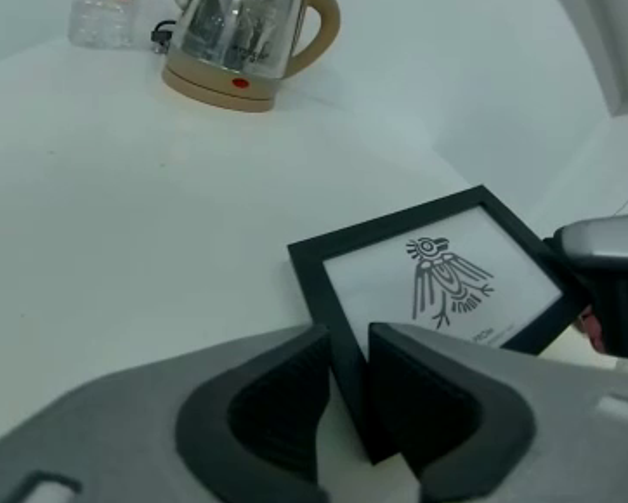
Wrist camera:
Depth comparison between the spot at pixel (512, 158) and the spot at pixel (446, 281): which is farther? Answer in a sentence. The spot at pixel (512, 158) sits farther back.
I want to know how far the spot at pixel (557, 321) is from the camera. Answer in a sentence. The depth is 107 mm.
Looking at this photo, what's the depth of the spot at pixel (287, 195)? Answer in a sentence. The camera is 208 mm from the spot at pixel (287, 195).
